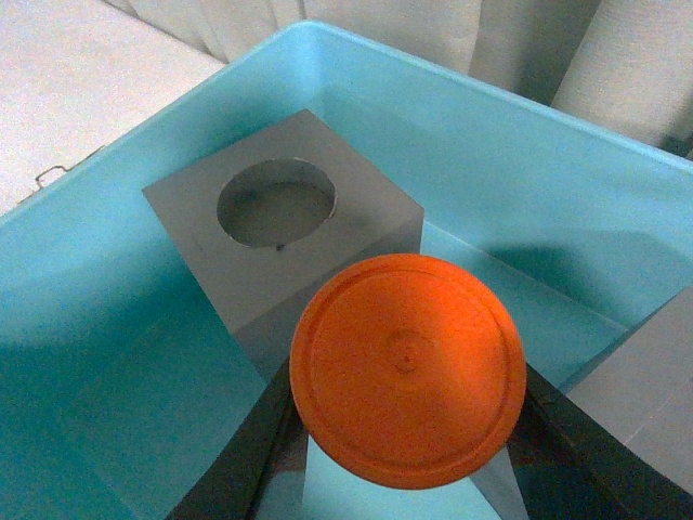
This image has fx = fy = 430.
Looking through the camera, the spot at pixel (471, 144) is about 9 in away.
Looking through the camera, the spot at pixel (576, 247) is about 9 in away.
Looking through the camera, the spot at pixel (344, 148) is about 8 in away.
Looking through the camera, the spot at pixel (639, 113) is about 7 in away.
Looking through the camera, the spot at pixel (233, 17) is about 14 in away.
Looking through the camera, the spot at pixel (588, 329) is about 9 in away.
